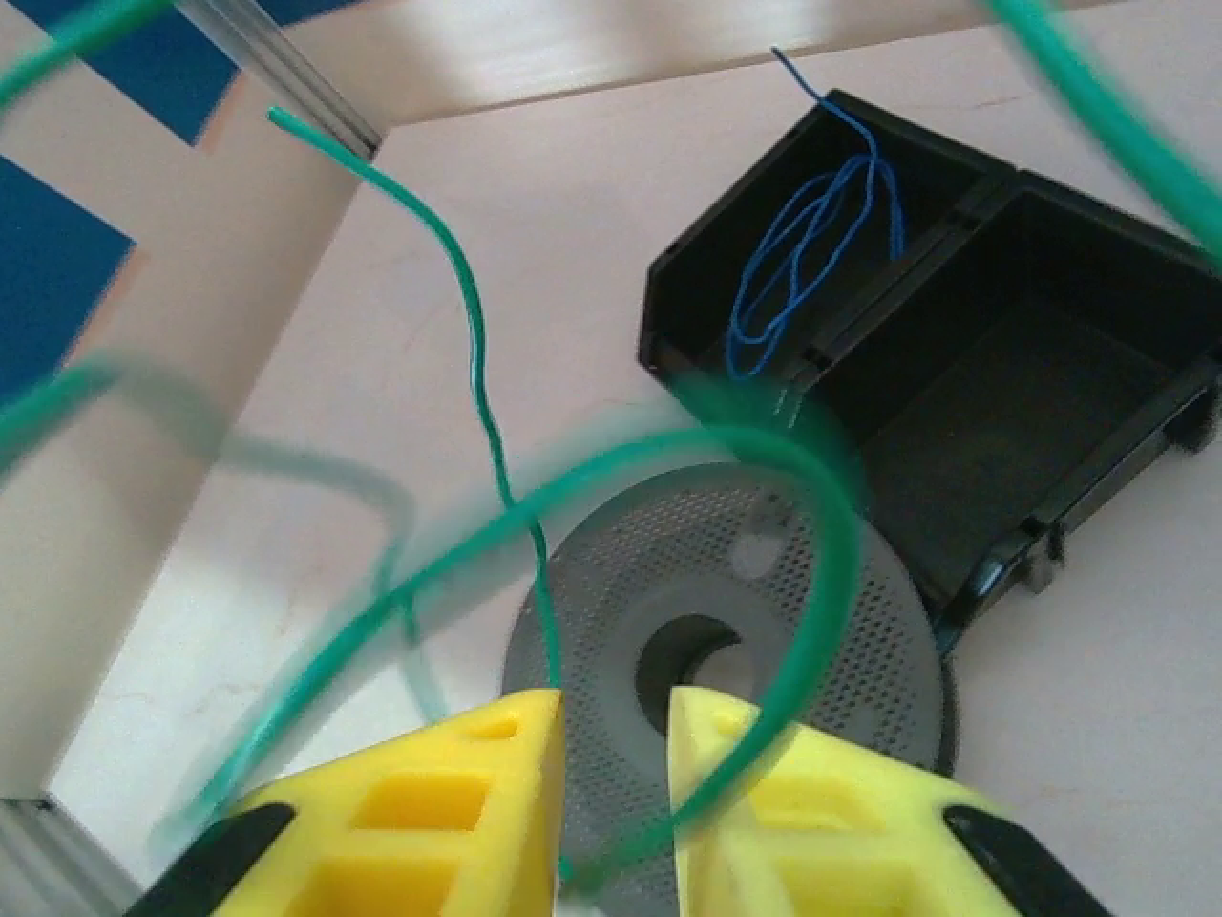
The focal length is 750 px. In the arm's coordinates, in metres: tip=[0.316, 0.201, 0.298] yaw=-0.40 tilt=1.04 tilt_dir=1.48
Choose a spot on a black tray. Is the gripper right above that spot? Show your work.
Black tray: at (1070, 383)
Where the gripper would land: (927, 826)
Offset right in the picture: about 0.101 m
Offset up in the picture: about 0.190 m
Picture right, in the arm's axes = (cos(yaw), sin(yaw)) = (cos(-0.40), sin(-0.40)) = (0.921, -0.389)
Picture up, in the arm's axes = (-sin(yaw), cos(yaw)) = (0.389, 0.921)
Move = offset right * picture right + offset up * picture up = 0.101 * (0.921, -0.389) + 0.190 * (0.389, 0.921) = (0.167, 0.136) m
Target = tip + move = (0.316, 0.201) + (0.167, 0.136) = (0.483, 0.337) m
Distance to move = sqrt(0.167^2 + 0.136^2) = 0.215 m
Lined up (within 0.02 m)? 0.215 >= 0.02, so no
